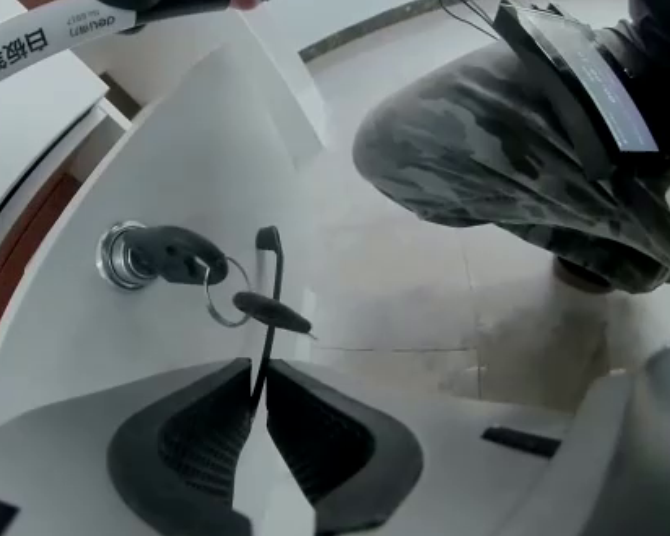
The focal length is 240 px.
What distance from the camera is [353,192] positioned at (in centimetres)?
63.5

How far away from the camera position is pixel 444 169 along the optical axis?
21.0cm

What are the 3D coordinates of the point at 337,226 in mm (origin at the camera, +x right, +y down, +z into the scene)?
(8, -99, 599)

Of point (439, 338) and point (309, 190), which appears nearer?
point (439, 338)

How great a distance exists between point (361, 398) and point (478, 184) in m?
0.199

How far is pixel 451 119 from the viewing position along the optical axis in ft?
0.597

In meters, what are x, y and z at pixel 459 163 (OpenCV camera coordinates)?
(0.109, -0.084, 0.198)

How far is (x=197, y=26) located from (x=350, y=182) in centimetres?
59.0

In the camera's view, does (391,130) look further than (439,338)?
No

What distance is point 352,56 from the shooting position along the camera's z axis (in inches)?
42.92

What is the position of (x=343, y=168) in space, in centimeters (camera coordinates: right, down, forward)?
(3.5, -28.6, 69.0)

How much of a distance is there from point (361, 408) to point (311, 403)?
0.73 inches

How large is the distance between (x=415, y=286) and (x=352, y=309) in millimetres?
126

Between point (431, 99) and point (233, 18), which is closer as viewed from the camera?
point (431, 99)

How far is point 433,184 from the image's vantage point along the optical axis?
22.6 cm

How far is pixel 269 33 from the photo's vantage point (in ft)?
1.988

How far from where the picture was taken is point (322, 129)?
0.800m

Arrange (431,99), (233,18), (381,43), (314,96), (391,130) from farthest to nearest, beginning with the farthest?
(381,43), (314,96), (233,18), (391,130), (431,99)

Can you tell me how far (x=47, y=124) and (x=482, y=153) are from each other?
1.063ft

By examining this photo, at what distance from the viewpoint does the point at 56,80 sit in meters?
0.071

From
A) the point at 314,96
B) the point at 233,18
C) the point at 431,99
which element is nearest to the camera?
the point at 431,99

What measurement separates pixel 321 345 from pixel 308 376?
40.3cm

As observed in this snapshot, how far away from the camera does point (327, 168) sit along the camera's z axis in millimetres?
718
